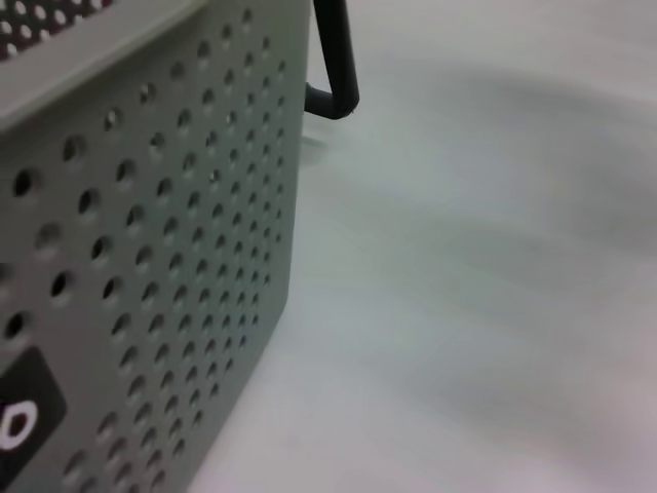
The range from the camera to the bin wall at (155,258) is 13.0 cm.
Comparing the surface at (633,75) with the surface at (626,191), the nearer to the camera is the surface at (626,191).
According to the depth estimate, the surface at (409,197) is 33.1 cm from the camera.
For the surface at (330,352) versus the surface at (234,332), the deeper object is the surface at (330,352).
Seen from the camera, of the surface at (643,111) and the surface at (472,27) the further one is the surface at (472,27).
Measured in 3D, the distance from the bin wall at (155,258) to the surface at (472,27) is 44.7 cm.
